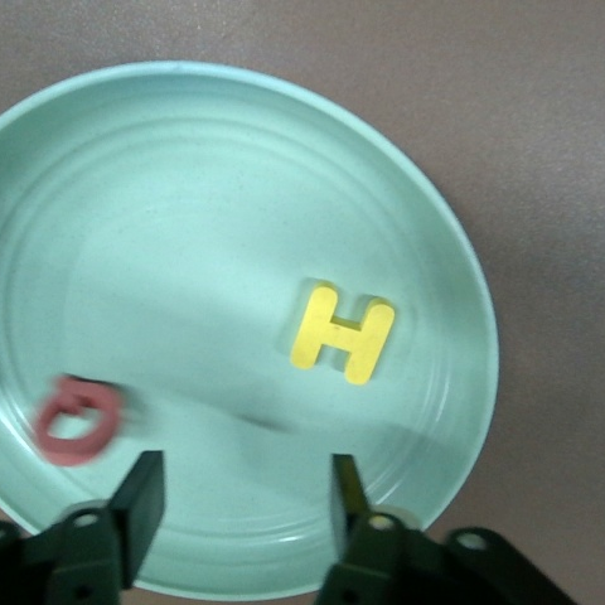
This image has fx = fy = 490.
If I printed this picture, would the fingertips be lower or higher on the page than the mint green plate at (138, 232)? Lower
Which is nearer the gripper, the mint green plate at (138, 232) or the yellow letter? The yellow letter
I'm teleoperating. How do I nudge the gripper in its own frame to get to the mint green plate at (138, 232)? 1.5 inches to the left, then 3.5 inches up, then 0.6 inches forward
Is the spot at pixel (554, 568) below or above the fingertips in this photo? Below
